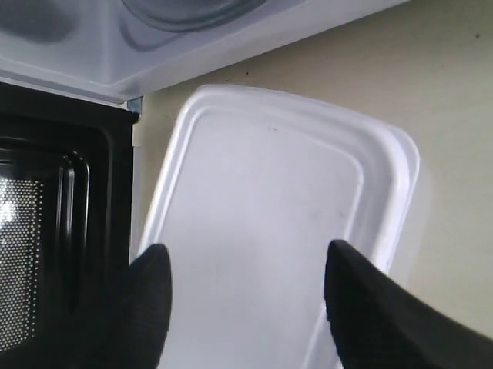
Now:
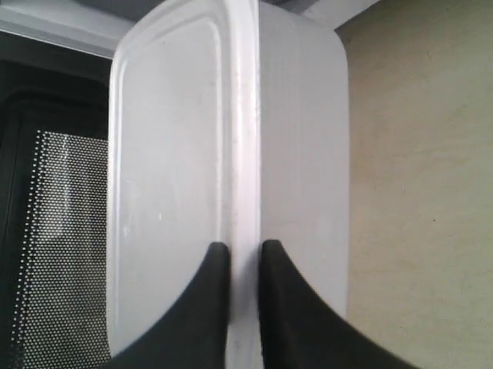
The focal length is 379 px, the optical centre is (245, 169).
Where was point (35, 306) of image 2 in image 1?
out of view
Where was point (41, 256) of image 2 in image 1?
out of view
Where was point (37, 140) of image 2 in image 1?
out of view
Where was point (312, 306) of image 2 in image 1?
on the gripper
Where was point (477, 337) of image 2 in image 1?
out of view
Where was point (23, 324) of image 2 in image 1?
out of view
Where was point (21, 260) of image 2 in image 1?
out of view
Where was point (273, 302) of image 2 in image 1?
on the gripper
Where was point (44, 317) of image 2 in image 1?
out of view
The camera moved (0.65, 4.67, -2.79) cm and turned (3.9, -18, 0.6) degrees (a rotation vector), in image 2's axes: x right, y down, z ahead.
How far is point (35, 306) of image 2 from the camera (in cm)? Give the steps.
In image 1: out of view, so can't triangulate
Depth by eye ≈ 27.3 cm
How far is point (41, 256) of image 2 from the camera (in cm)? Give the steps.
In image 1: out of view, so can't triangulate
Depth by eye ≈ 27.9 cm
